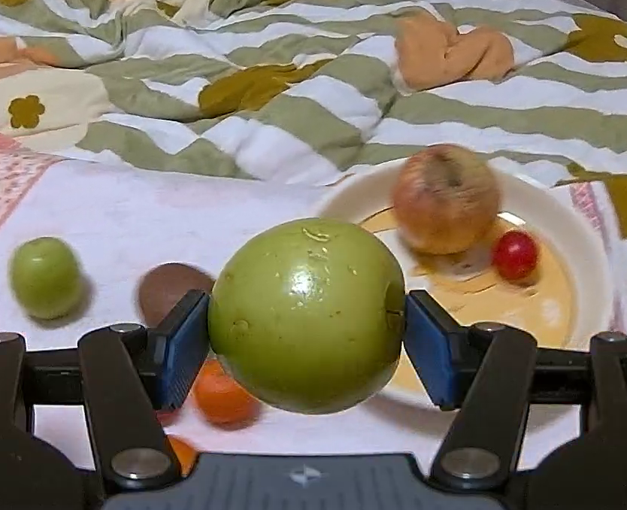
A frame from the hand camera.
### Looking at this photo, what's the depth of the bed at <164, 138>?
Approximately 79.4 cm.

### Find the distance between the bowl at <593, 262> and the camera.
Around 33.0 cm.

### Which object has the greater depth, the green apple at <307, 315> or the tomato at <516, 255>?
The tomato, by depth.

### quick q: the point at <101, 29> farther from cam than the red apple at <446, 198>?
yes

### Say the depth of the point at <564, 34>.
Roughly 92.6 cm from the viewpoint.

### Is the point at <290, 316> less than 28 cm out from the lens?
yes

